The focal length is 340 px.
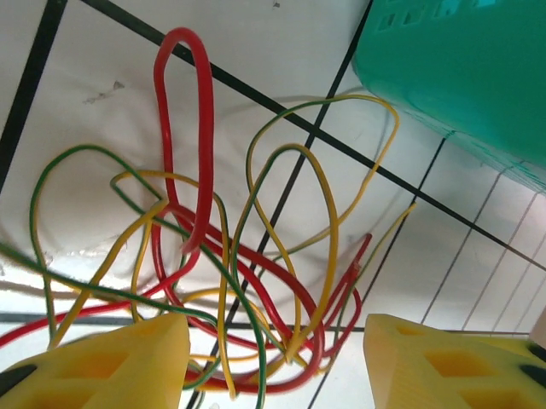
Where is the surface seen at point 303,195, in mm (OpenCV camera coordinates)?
(15, -5, 160)

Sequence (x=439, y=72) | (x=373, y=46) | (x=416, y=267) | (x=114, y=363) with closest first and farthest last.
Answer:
(x=114, y=363), (x=439, y=72), (x=373, y=46), (x=416, y=267)

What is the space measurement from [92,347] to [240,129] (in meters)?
0.087

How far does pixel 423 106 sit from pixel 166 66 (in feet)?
0.286

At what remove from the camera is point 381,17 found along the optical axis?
129 millimetres

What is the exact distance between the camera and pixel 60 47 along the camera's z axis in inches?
3.59

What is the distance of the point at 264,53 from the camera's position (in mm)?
124

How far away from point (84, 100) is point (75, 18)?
0.021 metres

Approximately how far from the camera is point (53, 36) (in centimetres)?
8.9

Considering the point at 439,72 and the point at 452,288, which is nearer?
the point at 439,72

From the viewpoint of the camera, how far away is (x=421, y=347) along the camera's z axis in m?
0.070

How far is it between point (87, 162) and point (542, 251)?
50.5cm

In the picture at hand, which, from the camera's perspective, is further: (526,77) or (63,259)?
(63,259)

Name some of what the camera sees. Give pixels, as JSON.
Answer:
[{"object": "cables", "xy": [257, 282]}]

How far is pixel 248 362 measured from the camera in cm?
17.9

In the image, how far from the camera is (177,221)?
0.126 metres

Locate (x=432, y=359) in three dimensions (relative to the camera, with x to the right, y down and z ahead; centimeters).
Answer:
(3.5, 3.4, 7.3)

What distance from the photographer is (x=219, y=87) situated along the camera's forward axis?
119mm
